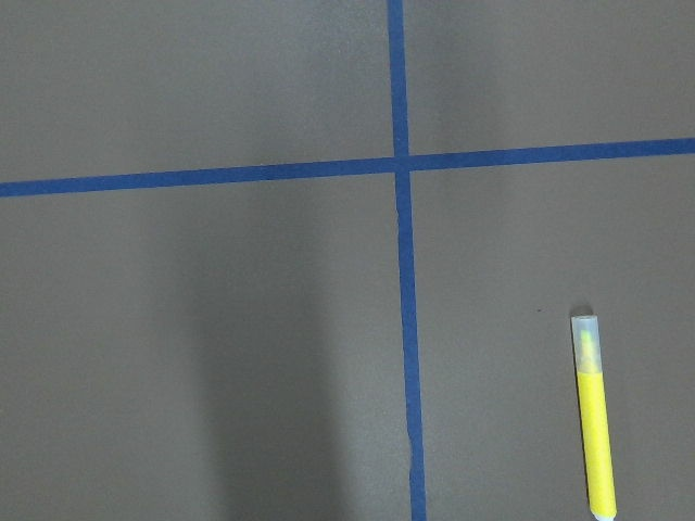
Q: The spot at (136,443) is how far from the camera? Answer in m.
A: Approximately 0.352 m.
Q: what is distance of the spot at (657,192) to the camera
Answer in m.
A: Approximately 0.324 m.
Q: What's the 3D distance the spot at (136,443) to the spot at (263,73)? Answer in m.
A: Approximately 0.271 m.
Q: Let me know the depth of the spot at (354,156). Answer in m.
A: Approximately 0.335 m.
